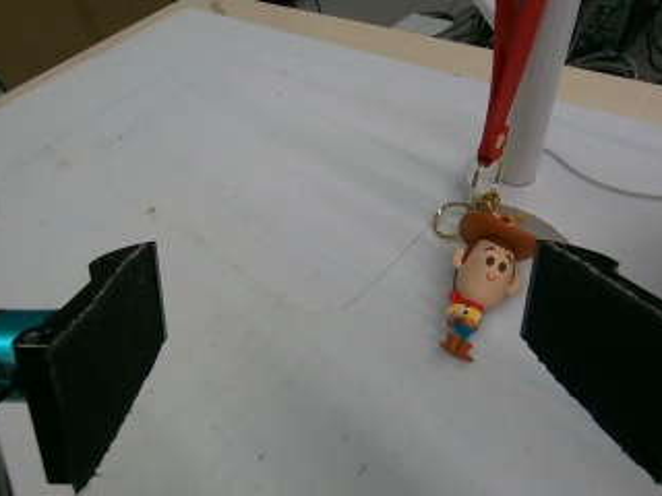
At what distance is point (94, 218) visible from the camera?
1.036 feet

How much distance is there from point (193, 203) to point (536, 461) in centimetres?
24.7

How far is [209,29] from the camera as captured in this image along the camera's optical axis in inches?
19.89

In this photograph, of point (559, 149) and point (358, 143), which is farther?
point (358, 143)

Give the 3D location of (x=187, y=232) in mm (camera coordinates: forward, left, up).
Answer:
(292, 95, 10)

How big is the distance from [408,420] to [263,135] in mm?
242

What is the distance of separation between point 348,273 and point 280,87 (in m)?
0.218

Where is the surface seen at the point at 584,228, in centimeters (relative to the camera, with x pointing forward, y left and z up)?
(23.8, -12.8, 1.0)

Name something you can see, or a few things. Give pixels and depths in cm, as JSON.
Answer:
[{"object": "red strap", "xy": [507, 71], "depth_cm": 19.4}]

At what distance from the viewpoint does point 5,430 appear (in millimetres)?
215

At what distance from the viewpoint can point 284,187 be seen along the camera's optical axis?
308 millimetres

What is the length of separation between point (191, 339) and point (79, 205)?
0.169m

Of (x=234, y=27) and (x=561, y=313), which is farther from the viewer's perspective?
(x=234, y=27)

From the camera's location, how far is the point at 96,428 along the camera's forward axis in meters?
0.070

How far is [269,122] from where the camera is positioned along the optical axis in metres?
0.361

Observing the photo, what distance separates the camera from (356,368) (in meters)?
0.215

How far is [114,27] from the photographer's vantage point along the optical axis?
1.618m

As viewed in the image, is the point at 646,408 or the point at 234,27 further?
the point at 234,27
